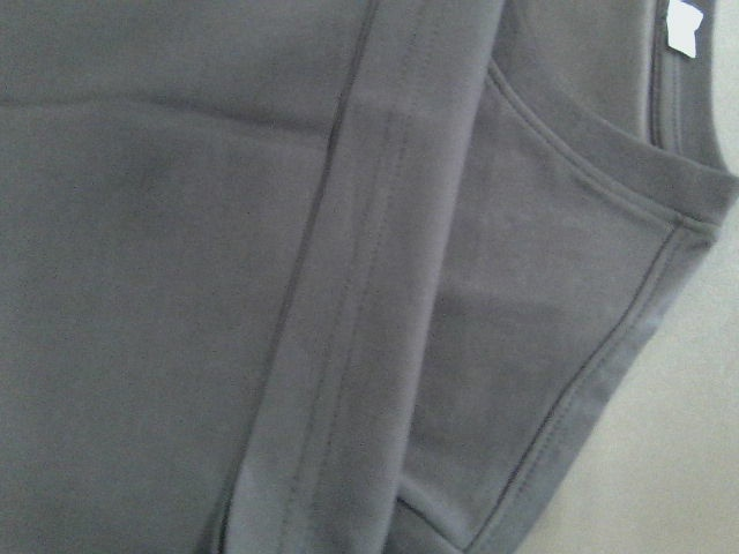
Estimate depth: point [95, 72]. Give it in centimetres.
16

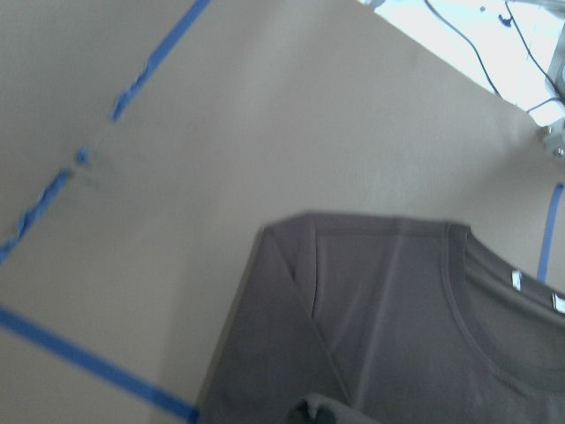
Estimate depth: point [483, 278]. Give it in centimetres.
37

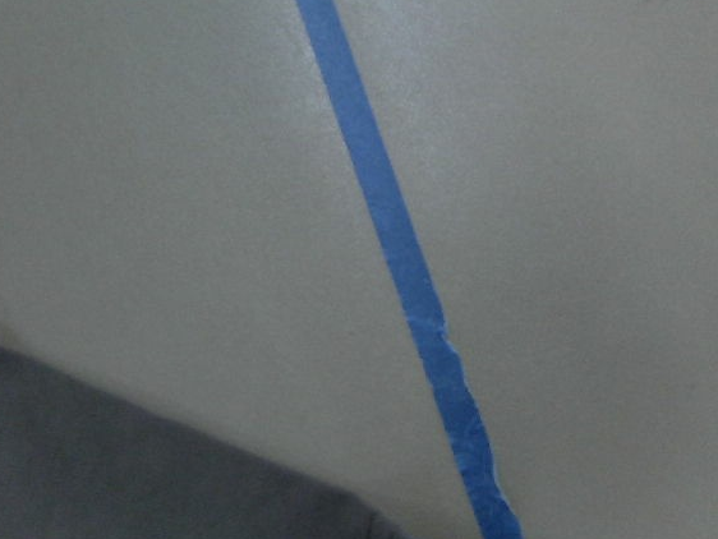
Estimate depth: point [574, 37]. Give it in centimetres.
17

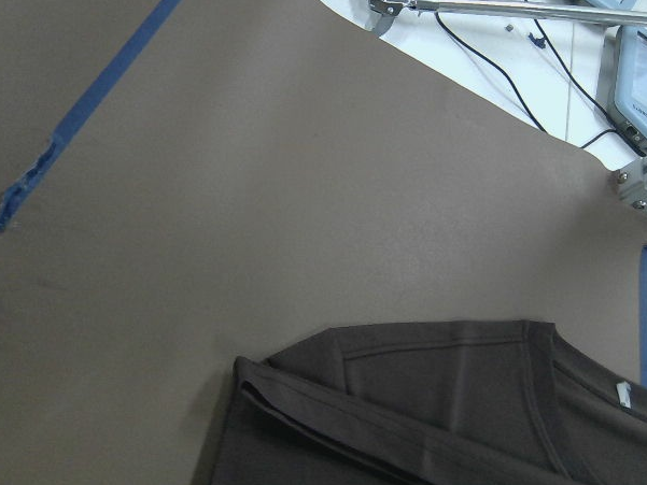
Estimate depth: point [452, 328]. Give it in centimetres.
30

